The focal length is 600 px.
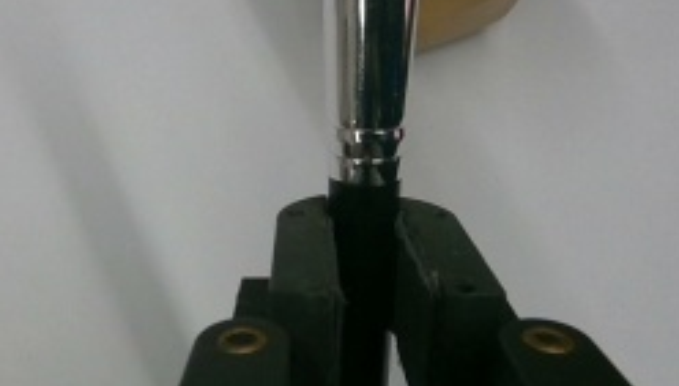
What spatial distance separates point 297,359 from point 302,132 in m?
0.136

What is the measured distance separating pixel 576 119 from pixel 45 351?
197 mm

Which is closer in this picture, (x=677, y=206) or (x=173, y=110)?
(x=173, y=110)

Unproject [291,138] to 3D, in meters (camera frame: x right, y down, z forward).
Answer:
(-0.016, -0.018, 0.199)

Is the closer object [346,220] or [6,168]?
[346,220]

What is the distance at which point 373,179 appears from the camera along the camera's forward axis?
0.083 metres

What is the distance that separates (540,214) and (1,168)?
17.6 cm

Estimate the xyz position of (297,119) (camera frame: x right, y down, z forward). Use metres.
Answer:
(-0.015, -0.025, 0.202)

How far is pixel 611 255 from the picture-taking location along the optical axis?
0.695 feet

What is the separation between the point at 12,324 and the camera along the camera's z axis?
0.160 meters

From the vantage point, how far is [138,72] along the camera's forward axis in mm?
195

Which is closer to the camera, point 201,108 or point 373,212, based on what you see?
point 373,212

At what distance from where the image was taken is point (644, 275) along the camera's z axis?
8.35 inches

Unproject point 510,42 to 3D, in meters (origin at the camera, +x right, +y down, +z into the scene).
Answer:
(0.065, -0.058, 0.234)

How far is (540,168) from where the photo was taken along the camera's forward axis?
0.217 meters

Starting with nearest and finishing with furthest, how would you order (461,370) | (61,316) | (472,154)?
1. (461,370)
2. (61,316)
3. (472,154)

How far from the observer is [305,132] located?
0.660 feet

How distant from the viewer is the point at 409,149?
0.208m

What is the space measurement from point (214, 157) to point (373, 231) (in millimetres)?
116

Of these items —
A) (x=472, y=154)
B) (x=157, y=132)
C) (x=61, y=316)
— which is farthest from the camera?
(x=472, y=154)

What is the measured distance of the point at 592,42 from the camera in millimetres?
243

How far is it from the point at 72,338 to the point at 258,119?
0.293 feet

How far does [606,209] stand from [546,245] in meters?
0.029
